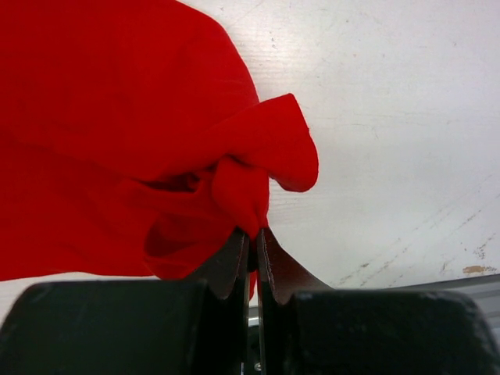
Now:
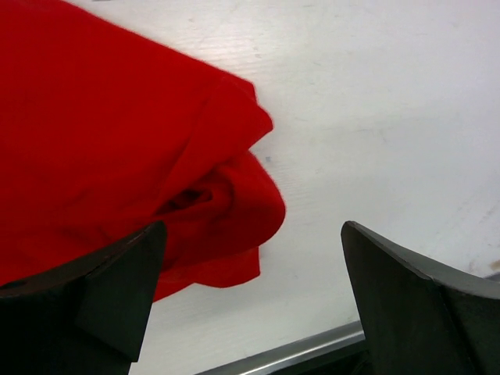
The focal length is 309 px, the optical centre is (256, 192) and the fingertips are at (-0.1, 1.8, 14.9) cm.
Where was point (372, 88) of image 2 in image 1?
[370, 88]
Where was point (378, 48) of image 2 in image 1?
[381, 53]
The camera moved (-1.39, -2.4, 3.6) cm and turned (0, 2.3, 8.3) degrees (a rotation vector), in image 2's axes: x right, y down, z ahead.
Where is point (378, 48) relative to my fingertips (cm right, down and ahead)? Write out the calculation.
In image 1: (381, 53)
Lens distortion: small
Without the rotation = (381, 53) rotated by (0, -2.3, -8.3) degrees = (346, 39)
Shift in x = 346 - 378 = -32 px
Pixels from centre = 346 - 256 = 90 px
Depth = (focal length * move right - pixels from centre * move ahead) / shift = (309 * (-1.39) - 90 * 3.6) / (-32) = (-429.51 - 324) / (-32) = -753.51 / (-32) = 23.5 cm
Right of the camera ~ 9.5 cm
Down from the camera ~ -11.2 cm
Offset = (right, down, depth) - fingertips = (9.5, -11.2, 23.5) - (-0.1, 1.8, 14.9) = (9.6, -13.0, 8.6) cm
Is that point where the fingertips would close? no
